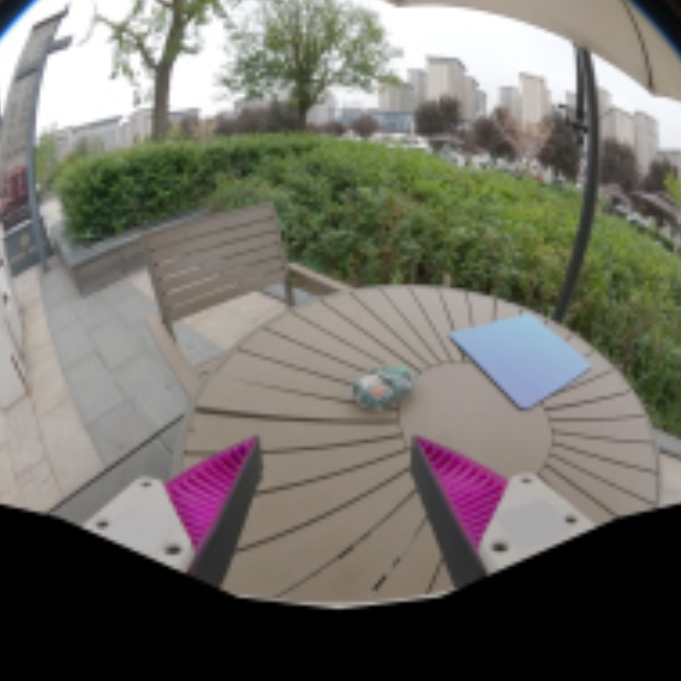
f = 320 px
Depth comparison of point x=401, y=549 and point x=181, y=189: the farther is point x=181, y=189.
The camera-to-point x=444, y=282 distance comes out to one hundred eighty-five centimetres.
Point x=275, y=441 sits thirty-seven centimetres from the camera.
